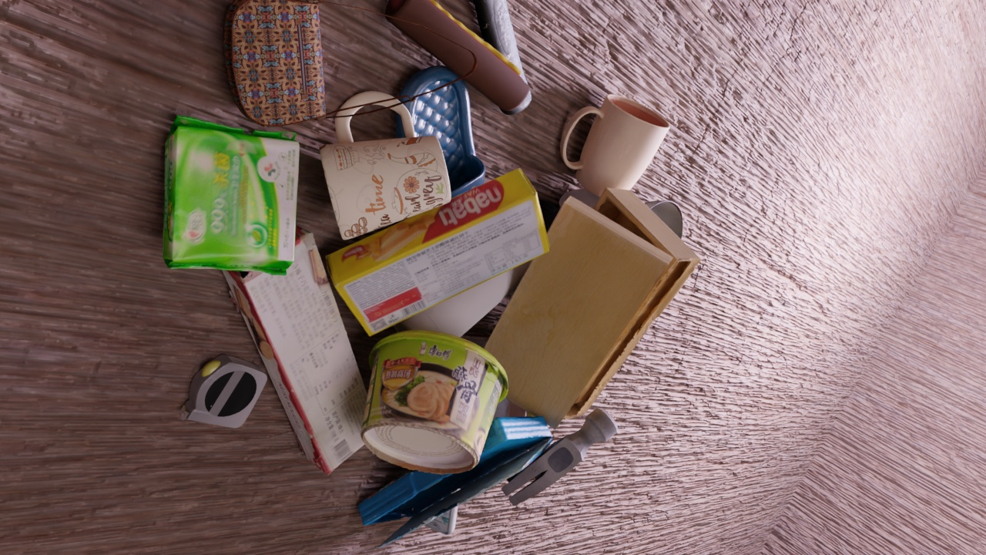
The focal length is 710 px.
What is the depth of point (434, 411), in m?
0.656
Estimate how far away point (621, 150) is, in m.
0.780
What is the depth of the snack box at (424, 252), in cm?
67.2
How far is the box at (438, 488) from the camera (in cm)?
81.6
